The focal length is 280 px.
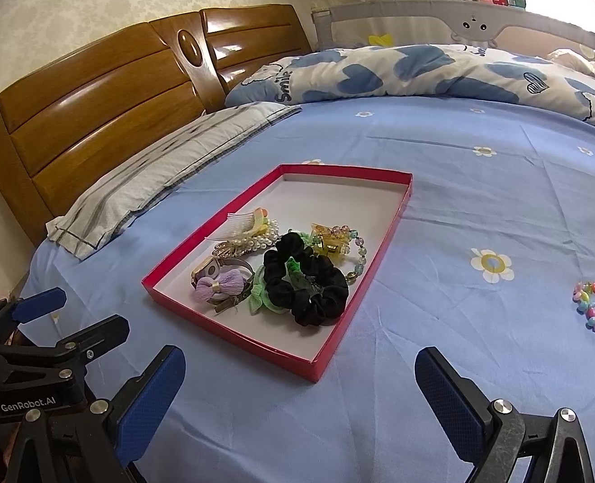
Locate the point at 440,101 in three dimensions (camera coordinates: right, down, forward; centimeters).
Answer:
(42.4, -43.3, 67.8)

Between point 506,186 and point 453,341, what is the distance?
27.6 cm

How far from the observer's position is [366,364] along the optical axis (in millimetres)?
174

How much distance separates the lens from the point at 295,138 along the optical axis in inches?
24.19

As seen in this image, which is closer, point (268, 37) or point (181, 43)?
point (181, 43)

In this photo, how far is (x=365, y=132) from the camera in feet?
1.801

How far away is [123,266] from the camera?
1.149ft

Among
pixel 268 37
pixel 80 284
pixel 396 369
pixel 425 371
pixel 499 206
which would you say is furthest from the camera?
pixel 268 37

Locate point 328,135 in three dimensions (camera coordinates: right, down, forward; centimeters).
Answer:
(6.8, -23.7, 58.1)

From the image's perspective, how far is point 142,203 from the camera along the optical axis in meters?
0.501

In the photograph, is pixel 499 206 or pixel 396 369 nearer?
pixel 396 369

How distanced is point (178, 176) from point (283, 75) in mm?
598

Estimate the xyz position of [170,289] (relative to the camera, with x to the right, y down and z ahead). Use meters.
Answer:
(-0.141, 0.051, 0.282)

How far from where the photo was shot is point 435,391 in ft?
0.277

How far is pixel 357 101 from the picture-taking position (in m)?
0.795

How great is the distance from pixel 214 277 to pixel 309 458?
202 mm

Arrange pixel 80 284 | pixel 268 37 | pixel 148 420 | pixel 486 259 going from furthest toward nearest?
pixel 268 37 > pixel 80 284 > pixel 486 259 > pixel 148 420

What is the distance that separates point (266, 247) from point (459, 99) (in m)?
0.797

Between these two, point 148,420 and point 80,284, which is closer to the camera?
point 148,420

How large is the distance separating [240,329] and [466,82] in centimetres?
89.6

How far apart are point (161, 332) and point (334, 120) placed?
62.3cm

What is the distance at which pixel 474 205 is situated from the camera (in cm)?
29.1

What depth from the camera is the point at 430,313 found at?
19.5 cm
